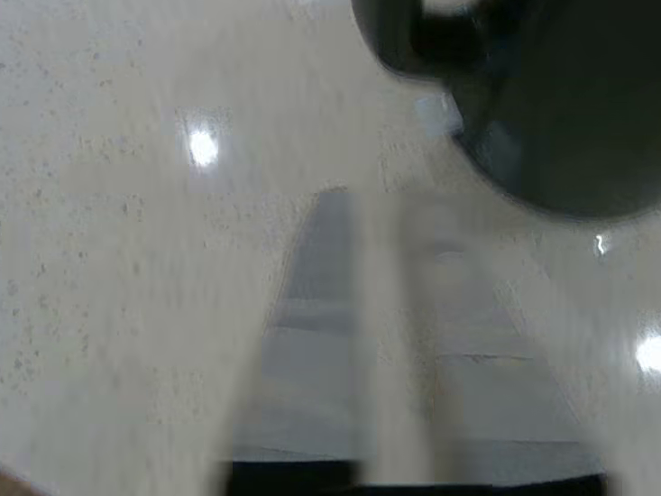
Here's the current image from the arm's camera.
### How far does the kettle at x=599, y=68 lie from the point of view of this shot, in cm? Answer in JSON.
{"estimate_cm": 18.9}

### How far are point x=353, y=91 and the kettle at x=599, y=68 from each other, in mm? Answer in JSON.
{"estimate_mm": 140}

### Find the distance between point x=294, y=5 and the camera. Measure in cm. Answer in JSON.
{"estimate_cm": 32.1}

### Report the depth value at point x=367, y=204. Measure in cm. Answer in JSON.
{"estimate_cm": 28.7}

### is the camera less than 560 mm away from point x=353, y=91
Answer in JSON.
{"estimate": true}

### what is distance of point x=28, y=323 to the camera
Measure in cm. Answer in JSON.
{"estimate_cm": 27.2}

